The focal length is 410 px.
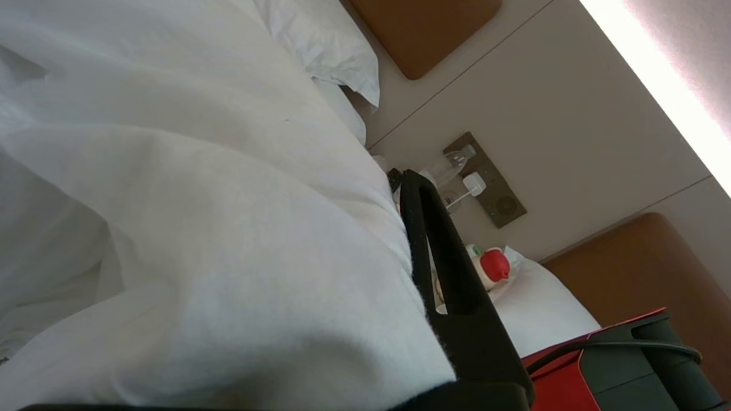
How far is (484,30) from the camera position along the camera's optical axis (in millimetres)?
1019

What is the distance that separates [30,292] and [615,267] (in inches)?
42.48

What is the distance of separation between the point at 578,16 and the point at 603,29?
6.0 centimetres

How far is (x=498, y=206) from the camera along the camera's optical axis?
1.100 meters

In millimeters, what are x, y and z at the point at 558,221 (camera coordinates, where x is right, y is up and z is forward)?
(486, -41, 1040)

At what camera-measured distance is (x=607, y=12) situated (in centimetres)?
88.8

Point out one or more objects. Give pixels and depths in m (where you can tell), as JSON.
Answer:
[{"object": "wall socket panel", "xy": [491, 181], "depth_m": 1.095}, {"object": "duvet", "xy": [208, 224]}, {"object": "red-and-black machine", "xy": [617, 362]}]

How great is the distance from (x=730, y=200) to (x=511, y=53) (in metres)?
0.563

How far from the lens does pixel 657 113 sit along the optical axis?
0.890 m

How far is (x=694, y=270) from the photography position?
2.946 feet

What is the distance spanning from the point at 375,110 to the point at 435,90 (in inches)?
7.47

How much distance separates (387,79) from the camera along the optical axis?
1182mm

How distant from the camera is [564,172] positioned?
3.298 ft

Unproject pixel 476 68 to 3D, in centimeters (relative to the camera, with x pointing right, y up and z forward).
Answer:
(28.3, 35.2, 105.1)

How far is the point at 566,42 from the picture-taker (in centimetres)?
94.0
